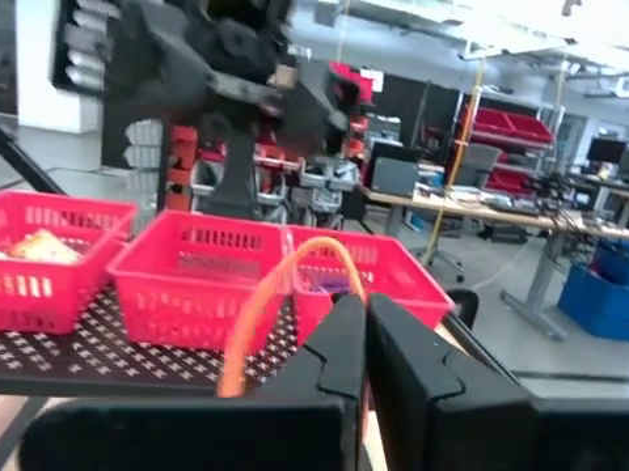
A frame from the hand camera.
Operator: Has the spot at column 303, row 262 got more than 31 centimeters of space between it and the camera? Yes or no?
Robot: Yes.
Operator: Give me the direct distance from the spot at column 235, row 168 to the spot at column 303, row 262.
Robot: About 24.6 centimeters.
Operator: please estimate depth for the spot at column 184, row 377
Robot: About 26.1 centimeters.
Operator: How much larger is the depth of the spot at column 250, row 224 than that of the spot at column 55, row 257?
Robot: About 7.5 centimeters.
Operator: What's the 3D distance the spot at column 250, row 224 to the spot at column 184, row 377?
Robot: About 17.2 centimeters.
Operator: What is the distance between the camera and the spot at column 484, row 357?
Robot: About 59.7 centimeters.
